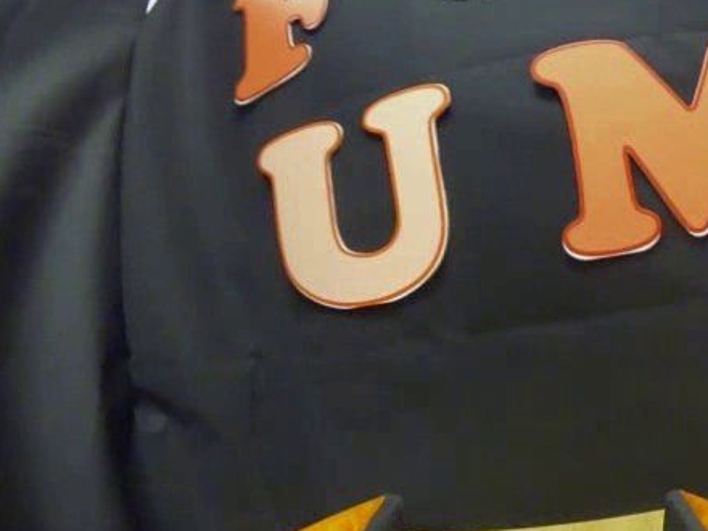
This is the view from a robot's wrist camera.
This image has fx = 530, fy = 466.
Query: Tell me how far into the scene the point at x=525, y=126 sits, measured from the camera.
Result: 23.8 inches
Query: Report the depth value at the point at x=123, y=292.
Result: 34.2 inches
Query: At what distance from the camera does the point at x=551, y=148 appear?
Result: 23.1 inches
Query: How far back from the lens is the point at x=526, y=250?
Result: 23.5 inches
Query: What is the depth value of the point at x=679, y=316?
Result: 19.8 inches
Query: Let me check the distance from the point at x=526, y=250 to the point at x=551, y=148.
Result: 5.9 inches
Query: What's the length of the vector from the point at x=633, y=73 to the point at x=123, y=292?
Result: 35.0 inches
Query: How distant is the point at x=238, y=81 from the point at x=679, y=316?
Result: 31.7 inches
